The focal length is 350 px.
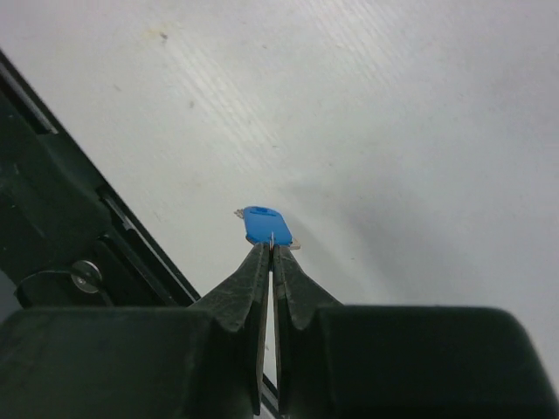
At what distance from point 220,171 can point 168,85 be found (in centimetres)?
6.7

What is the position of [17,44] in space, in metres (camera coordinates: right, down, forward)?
(-0.189, -0.119, 0.247)

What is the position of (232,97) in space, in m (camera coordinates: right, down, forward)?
(-0.029, -0.072, 0.224)

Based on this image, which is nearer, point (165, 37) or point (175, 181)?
point (165, 37)

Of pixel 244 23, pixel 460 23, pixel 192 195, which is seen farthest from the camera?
pixel 192 195

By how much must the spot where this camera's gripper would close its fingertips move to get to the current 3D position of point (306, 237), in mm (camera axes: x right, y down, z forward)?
(23, 2, 91)

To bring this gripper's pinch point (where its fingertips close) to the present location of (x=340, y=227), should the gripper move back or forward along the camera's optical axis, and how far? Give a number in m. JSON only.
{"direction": "forward", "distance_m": 0.084}

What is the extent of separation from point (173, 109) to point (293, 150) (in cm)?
8.7

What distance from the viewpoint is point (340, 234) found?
234mm

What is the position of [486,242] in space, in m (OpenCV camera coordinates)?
(0.132, 0.021, 0.215)

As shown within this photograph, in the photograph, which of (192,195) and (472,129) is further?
(192,195)

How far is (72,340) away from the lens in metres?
0.032

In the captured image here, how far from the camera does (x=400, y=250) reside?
22.8 centimetres

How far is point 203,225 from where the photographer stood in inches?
10.05

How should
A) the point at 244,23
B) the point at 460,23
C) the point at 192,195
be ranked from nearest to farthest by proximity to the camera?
the point at 460,23, the point at 244,23, the point at 192,195

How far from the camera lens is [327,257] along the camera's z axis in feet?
0.790

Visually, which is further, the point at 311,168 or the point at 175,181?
the point at 175,181

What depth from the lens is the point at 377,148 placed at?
0.701 feet

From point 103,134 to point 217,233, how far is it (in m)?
0.111

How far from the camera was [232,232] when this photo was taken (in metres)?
0.251

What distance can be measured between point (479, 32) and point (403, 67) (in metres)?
0.041

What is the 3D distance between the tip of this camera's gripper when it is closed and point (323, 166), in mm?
93

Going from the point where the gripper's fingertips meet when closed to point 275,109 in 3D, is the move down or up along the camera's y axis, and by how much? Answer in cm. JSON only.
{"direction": "up", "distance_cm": 8.2}

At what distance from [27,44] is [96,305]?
0.673 feet

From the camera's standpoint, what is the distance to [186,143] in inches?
9.44

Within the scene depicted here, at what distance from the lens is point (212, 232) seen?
0.255 meters

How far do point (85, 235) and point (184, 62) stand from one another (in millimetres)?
163
